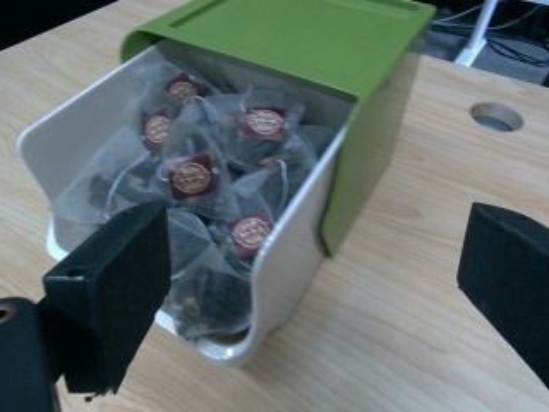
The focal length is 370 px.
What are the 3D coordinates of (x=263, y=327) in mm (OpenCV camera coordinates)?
(-5, 56, 172)

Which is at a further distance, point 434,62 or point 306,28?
point 434,62

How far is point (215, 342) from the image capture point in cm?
16.5

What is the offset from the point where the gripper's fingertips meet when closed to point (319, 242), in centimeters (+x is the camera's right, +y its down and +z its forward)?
(1.7, 1.6, 11.0)

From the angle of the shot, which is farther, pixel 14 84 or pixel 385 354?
pixel 14 84

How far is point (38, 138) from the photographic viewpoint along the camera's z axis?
0.18 metres

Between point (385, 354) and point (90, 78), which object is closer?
point (385, 354)

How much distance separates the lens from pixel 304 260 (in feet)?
0.65

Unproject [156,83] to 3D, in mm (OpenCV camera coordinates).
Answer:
(-69, -72, 219)

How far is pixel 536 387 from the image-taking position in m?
0.20

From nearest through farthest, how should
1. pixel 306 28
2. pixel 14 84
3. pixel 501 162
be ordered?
pixel 306 28, pixel 501 162, pixel 14 84

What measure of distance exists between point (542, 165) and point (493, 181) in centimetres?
5.4

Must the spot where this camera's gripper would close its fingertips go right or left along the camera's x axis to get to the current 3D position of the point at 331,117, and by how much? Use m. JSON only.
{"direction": "right", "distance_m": 0.021}

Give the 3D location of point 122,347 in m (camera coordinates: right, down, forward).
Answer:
(-0.029, 0.027, 0.072)

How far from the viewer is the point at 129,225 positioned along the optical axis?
0.08 meters

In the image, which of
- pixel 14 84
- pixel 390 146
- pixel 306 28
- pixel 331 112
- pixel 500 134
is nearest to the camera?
pixel 331 112

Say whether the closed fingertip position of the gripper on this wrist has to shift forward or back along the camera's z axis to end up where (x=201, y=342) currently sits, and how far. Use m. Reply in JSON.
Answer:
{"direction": "forward", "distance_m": 0.053}

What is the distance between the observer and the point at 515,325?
0.252 ft

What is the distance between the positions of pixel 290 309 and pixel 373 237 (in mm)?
89

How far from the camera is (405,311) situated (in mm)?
234

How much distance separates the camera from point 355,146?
18.3 cm

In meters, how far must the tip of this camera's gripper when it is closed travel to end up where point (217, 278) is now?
0.07

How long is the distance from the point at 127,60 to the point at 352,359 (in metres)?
0.22

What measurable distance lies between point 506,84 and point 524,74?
1.42 meters

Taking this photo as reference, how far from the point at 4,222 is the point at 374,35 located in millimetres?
296

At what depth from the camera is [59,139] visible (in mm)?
191

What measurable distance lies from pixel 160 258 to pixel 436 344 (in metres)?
0.19
